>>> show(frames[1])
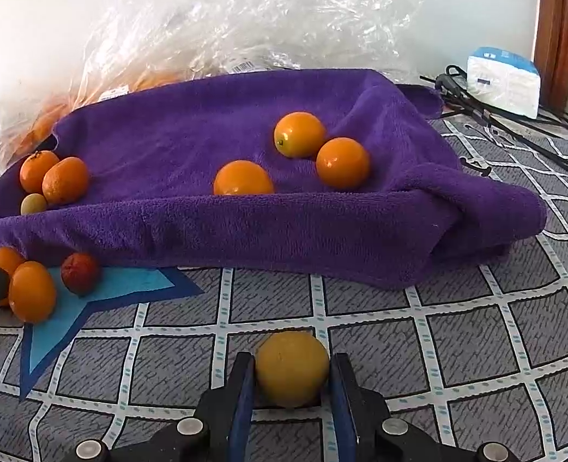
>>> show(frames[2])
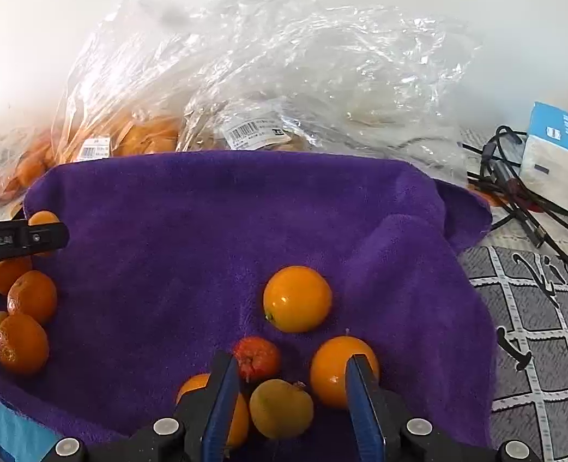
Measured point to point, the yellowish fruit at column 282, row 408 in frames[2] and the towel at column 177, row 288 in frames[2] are 104 mm apart.
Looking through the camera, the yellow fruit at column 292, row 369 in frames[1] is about 99 mm away.
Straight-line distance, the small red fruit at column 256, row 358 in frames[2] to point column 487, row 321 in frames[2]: 122 mm.
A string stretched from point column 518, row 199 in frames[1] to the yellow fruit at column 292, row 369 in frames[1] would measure 118 mm.
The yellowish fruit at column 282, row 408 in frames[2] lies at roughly 121 mm from the camera.
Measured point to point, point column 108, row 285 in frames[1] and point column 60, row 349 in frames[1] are 45 mm apart.
